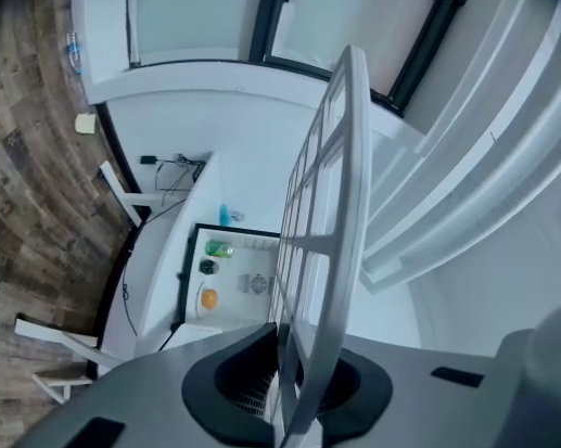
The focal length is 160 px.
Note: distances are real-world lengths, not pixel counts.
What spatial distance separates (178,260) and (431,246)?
52.00 inches

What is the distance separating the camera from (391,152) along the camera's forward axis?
0.811 m

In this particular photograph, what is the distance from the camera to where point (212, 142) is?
31.27 inches

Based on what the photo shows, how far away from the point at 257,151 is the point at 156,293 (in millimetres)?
776

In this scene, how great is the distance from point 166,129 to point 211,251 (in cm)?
69.5

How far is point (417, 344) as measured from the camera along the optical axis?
91.4cm

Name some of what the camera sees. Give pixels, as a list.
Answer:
- white wire grid (333, 233)

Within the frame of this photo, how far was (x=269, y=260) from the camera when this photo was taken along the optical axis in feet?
2.709

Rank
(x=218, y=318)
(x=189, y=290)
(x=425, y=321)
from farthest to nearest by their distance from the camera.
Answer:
1. (x=425, y=321)
2. (x=218, y=318)
3. (x=189, y=290)

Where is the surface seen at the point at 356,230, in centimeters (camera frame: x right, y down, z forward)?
(2.3, 0.2, 4.7)

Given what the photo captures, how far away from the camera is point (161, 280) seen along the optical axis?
1.366 feet

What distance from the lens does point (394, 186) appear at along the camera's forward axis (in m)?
0.992

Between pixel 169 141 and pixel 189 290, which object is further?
pixel 169 141

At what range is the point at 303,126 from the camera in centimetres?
73.2

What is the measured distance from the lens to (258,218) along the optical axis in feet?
4.092

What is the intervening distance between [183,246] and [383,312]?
1.422 meters

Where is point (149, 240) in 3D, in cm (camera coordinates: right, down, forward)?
(-96.5, 9.8, 101.7)

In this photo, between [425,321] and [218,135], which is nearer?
[218,135]
